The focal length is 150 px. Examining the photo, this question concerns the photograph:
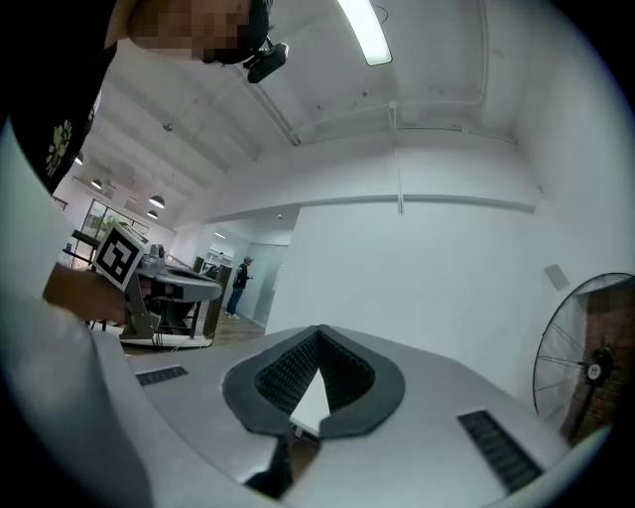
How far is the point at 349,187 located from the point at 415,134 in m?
1.003

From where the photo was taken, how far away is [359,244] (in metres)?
1.170

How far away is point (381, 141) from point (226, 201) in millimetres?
2908

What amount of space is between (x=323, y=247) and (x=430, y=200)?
3.200 feet

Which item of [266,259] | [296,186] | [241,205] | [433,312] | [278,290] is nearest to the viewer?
[433,312]

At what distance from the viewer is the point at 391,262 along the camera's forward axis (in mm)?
1014

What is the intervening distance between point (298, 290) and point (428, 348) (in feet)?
3.490

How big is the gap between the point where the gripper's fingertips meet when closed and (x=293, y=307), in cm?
123.3

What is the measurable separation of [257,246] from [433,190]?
4798mm

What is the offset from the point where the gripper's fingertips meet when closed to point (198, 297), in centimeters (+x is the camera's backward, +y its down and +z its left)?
(-6.8, 1.1, 16.7)

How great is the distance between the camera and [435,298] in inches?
31.63

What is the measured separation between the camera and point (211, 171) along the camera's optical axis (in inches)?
132.17

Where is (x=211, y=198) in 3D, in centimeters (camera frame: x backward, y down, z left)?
(-332.2, -141.2, 287.7)

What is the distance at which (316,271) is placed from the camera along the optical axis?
126.2cm

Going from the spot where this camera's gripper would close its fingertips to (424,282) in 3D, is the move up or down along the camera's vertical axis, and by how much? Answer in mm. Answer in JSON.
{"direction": "down", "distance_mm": 146}

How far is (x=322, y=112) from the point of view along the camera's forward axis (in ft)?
5.167

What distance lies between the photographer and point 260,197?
6.741 ft

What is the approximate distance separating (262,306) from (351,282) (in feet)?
11.596

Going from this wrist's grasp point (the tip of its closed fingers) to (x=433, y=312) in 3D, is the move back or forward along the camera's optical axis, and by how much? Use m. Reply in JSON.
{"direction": "forward", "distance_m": 0.675}

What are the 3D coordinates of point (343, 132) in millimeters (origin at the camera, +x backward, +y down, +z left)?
(-1699, -1626, -311)

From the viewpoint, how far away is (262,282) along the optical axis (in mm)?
4111

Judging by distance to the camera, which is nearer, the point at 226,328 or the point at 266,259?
the point at 226,328

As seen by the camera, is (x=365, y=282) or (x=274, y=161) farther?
(x=274, y=161)

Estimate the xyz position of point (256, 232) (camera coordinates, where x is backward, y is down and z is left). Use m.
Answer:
(-4.745, -0.657, 2.146)

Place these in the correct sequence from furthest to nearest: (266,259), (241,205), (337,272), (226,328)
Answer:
(266,259) > (226,328) > (241,205) > (337,272)

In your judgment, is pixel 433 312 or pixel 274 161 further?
pixel 274 161

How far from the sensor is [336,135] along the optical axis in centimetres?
174.3
